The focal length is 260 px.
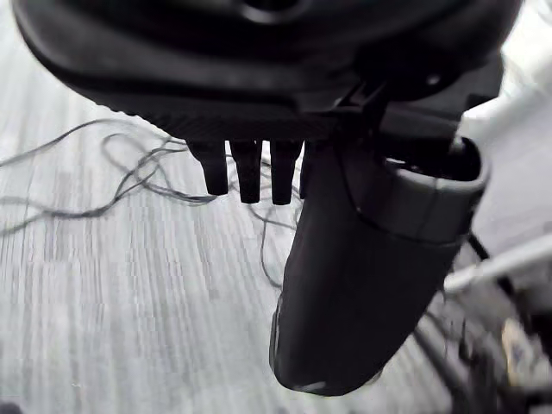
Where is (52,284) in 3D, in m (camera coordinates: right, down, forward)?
(-0.451, 0.129, 0.500)

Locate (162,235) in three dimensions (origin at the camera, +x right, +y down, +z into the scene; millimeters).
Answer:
(-304, 44, 637)

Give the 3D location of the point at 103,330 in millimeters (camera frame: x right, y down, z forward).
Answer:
(-350, 216, 497)

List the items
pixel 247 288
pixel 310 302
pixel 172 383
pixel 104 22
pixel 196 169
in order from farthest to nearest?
pixel 196 169 > pixel 247 288 > pixel 172 383 > pixel 310 302 > pixel 104 22

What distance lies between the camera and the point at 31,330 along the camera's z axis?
45.3 cm

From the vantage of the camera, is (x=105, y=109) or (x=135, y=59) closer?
(x=135, y=59)

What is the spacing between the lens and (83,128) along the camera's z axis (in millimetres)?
690

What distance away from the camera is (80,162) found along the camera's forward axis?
642 millimetres

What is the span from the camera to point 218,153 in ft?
0.38

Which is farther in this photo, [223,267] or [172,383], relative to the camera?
[223,267]

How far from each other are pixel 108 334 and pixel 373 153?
612 mm

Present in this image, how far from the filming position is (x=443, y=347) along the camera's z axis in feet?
2.76

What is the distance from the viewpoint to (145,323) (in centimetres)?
52.9

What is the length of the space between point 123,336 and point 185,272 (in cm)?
16.5

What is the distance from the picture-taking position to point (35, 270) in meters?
0.50

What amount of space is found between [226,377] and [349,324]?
0.56 meters

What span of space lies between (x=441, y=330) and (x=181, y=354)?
80.2cm

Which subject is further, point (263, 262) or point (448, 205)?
point (263, 262)

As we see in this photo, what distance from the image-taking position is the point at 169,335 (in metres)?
0.54

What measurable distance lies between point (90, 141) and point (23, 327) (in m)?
0.46

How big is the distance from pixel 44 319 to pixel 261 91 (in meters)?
0.64

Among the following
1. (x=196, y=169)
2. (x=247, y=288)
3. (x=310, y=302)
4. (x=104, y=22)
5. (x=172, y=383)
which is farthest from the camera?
(x=196, y=169)

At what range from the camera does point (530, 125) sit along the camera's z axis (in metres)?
1.04
